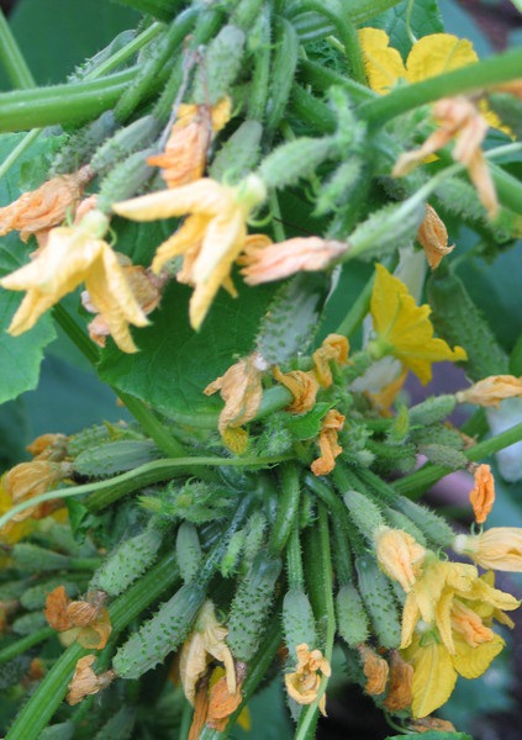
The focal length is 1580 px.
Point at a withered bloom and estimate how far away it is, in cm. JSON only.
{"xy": [238, 398], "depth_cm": 55.8}
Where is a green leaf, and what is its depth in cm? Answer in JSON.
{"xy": [186, 350], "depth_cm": 60.6}
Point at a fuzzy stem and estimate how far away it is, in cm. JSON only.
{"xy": [74, 651], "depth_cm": 65.5}
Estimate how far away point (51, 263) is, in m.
0.492
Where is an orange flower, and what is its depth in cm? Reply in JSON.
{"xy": [463, 149], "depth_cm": 46.1}
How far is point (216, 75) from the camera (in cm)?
52.4
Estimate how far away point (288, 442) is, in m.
0.624
